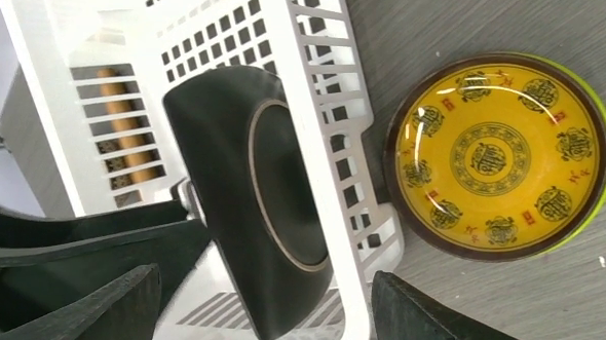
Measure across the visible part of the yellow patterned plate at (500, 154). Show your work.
True span ≈ 14.6 cm
Opposite edges: (473, 57), (527, 256)
Span in pixels = √((527 − 473)² + (256 − 57)²) = 206 px
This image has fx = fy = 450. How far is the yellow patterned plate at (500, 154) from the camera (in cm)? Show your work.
Depth = focal length × true span ÷ span in pixels = 450 × 14.6 ÷ 206 = 31.9 cm
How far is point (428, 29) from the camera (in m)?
0.341
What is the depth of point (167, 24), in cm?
47.8
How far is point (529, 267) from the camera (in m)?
0.349
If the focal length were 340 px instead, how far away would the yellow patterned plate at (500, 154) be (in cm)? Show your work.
Depth = focal length × true span ÷ span in pixels = 340 × 14.6 ÷ 206 = 24.1 cm
